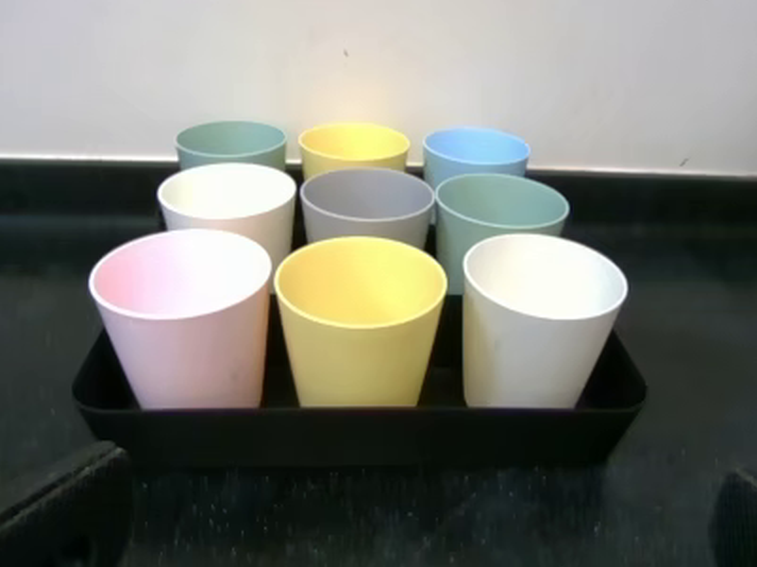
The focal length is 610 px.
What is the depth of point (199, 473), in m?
0.285
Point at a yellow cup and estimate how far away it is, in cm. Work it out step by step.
Location: (359, 284)
Edge pixels: (360, 237), (360, 405)
Size in the image = 405 - 237 = 168 px
True size ~ 8.0 cm
Distance = focal length * true size / size in the image = 610 * 8.0 / 168 = 29.0 cm
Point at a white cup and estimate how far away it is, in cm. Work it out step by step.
Location: (544, 295)
Edge pixels: (544, 235), (544, 407)
Size in the image = 407 - 235 = 172 px
True size ~ 8.5 cm
Distance = focal length * true size / size in the image = 610 * 8.5 / 172 = 30.1 cm
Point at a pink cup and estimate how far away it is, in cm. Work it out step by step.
Location: (180, 284)
Edge pixels: (180, 231), (180, 407)
Size in the image = 407 - 231 = 176 px
True size ~ 8.2 cm
Distance = focal length * true size / size in the image = 610 * 8.2 / 176 = 28.4 cm
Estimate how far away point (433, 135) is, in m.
0.438
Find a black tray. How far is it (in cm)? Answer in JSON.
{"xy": [280, 435], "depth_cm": 27.1}
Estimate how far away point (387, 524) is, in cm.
26.6
